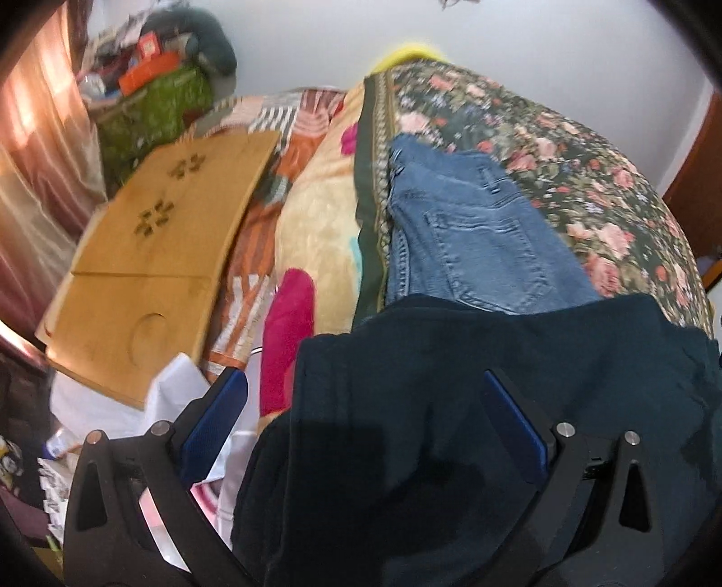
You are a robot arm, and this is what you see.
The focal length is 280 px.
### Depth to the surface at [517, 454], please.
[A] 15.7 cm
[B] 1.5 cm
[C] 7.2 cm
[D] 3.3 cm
C

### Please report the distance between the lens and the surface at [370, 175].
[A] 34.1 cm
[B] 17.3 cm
A

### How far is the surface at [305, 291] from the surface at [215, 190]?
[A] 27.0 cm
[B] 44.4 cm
A

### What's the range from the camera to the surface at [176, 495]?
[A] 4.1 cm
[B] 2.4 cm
A

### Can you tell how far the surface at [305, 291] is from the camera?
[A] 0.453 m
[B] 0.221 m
B

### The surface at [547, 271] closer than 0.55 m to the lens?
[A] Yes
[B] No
A

